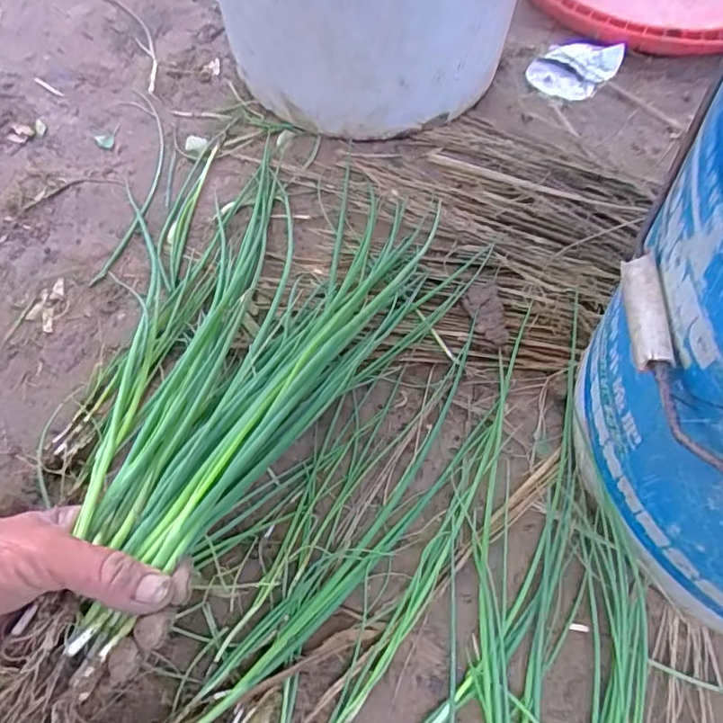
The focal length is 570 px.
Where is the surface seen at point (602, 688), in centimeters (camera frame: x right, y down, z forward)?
(13.6, 18.5, 32.4)

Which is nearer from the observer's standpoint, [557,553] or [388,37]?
[557,553]

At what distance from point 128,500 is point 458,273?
0.280 m

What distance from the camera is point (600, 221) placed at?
448 mm

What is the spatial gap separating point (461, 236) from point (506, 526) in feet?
0.742

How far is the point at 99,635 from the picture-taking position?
10.36 inches

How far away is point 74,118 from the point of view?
53.1 cm

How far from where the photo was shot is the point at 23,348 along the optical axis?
1.404 feet

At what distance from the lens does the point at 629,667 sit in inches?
12.33

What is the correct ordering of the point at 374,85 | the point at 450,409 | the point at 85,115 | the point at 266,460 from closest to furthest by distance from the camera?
the point at 266,460 → the point at 450,409 → the point at 374,85 → the point at 85,115

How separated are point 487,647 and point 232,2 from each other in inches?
19.70

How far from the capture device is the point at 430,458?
0.392 meters

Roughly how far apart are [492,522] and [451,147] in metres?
0.325

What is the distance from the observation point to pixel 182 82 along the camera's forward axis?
0.555m

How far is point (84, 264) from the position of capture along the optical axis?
45.9cm

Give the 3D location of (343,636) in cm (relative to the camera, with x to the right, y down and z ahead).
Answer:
(-1.0, 15.6, 32.7)

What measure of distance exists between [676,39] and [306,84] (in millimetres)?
355

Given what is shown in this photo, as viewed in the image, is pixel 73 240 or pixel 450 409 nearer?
pixel 450 409

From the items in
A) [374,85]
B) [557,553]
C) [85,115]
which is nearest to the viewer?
[557,553]

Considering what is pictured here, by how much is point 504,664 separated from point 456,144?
1.336 feet

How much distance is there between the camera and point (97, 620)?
0.258 m

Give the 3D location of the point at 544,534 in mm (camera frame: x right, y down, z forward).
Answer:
(116, 109, 363)
